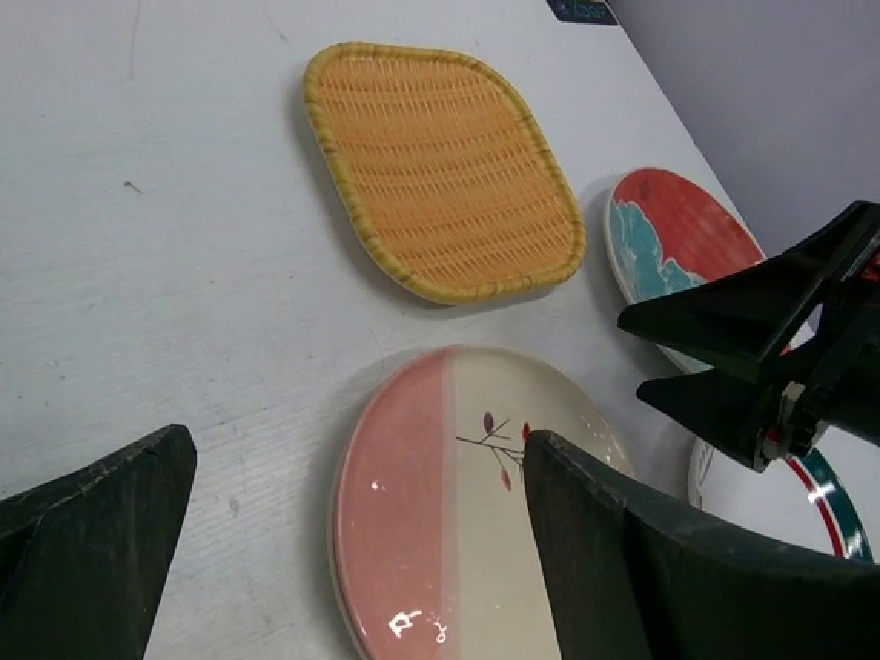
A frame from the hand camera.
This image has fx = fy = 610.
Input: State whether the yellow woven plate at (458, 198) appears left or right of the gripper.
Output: right
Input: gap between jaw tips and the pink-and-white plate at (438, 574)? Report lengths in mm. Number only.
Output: 175
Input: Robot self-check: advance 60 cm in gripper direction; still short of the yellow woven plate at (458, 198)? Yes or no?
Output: no
